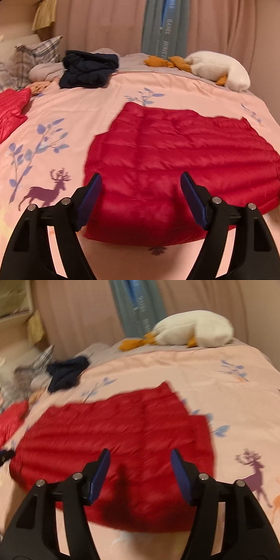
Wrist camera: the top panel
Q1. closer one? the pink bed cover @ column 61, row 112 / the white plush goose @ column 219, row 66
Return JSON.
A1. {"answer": "pink bed cover"}

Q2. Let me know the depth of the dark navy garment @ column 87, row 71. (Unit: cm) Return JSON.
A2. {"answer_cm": 50.6}

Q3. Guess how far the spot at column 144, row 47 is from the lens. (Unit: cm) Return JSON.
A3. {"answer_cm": 105.2}

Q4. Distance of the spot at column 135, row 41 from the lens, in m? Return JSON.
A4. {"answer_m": 1.017}

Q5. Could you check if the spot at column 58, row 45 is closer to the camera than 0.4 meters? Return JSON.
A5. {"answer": false}

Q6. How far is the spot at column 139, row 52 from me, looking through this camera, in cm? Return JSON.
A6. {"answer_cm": 109.6}

